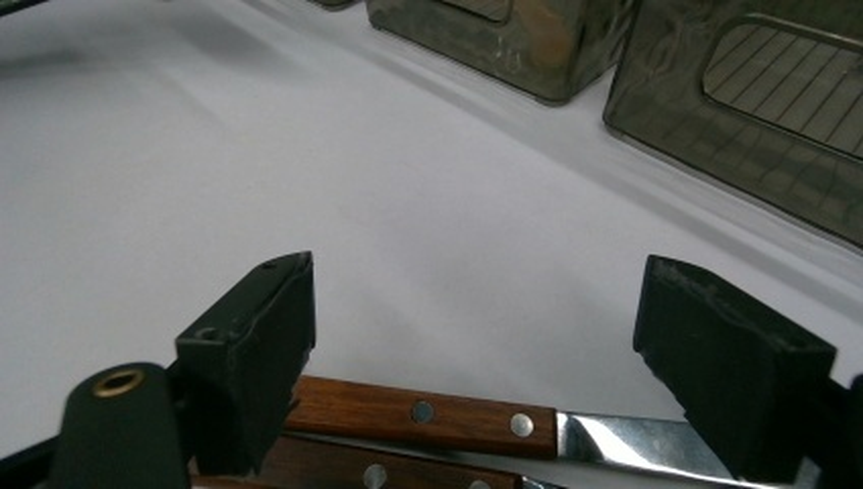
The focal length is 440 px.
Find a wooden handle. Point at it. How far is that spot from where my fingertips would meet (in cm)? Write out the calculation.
Where the fingertips would meet: pixel (466, 270), depth ≈ 11.2 cm
Wooden handle: pixel (347, 408), depth ≈ 12.2 cm
Ahead = object depth − fingertip depth = 12.2 − 11.2 = 1.0 cm
Right of the fingertips ≈ -3.2 cm
Down from the fingertips ≈ 3.9 cm
Straight-line distance = √(ahead² + right² + down²) = √(1.0² + (-3.2)² + 3.9²) = 5.1 cm
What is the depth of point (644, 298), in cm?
9.6
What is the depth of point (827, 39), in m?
0.13
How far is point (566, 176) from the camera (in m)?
0.19
